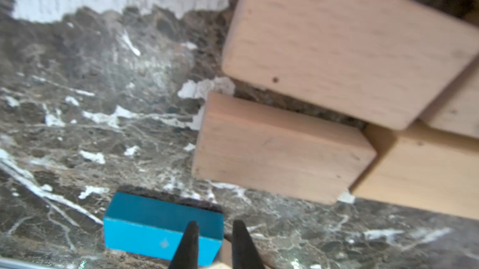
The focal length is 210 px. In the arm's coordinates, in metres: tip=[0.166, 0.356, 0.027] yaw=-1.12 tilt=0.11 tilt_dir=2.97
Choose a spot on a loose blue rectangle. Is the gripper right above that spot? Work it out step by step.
Loose blue rectangle: pixel (163, 228)
Going straight down, the gripper lands at: (218, 195)
Gap right in the picture ~ -0.026 m
Gap up in the picture ~ -0.007 m
Picture right, in the arm's axes = (cos(yaw), sin(yaw)) = (cos(-1.12), sin(-1.12)) = (0.436, -0.900)
Picture up, in the arm's axes = (-sin(yaw), cos(yaw)) = (0.900, 0.436)
Move = gap right * picture right + gap up * picture up = -0.026 * (0.436, -0.900) + (-0.007) * (0.900, 0.436) = (-0.018, 0.020) m
Target = tip + move = (0.166, 0.356) + (-0.018, 0.020) = (0.148, 0.376) m
Distance to move = sqrt((-0.018)**2 + 0.020**2) = 0.027 m
Lined up (within 0.02 m)? 0.027 >= 0.02, so no
